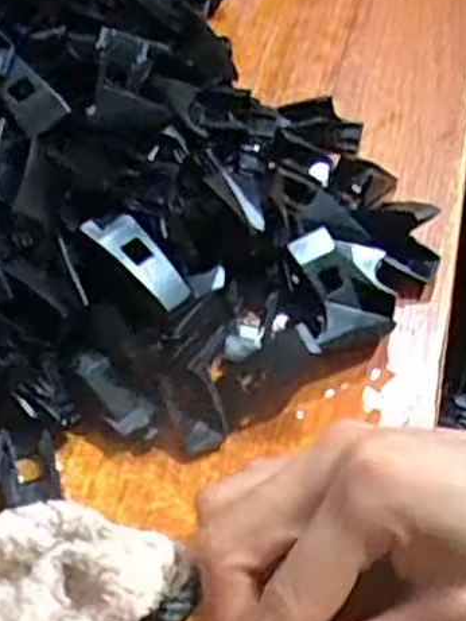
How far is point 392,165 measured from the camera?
36.9 centimetres

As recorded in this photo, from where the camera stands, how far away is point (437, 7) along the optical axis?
44.3 centimetres

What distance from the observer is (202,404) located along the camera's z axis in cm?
28.9

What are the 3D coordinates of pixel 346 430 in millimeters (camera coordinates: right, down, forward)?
(31, 32, 231)

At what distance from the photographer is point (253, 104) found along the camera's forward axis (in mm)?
360

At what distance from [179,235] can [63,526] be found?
4.51 inches

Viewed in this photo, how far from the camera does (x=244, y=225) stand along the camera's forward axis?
0.309 metres

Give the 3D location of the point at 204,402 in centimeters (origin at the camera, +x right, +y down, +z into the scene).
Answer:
(-1.0, 3.1, 28.9)

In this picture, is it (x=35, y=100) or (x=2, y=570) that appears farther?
(x=35, y=100)

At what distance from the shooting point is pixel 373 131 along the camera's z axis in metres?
0.382

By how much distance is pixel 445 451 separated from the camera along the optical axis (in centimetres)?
21.7

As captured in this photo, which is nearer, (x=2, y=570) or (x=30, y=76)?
(x=2, y=570)

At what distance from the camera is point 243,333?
315 mm

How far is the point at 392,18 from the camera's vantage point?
0.431 meters

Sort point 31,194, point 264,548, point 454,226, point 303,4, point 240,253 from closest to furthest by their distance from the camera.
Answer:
point 264,548 → point 31,194 → point 240,253 → point 454,226 → point 303,4

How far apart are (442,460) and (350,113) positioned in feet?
0.707

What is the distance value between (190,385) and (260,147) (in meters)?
0.121

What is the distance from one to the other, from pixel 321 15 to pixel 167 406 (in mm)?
239

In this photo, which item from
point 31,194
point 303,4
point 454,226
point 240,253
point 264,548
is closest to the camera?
point 264,548

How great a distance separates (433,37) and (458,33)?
15mm

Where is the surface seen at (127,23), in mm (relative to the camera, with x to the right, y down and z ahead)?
(-44, -118, 350)

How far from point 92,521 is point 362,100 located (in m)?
0.242

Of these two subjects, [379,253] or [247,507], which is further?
[379,253]
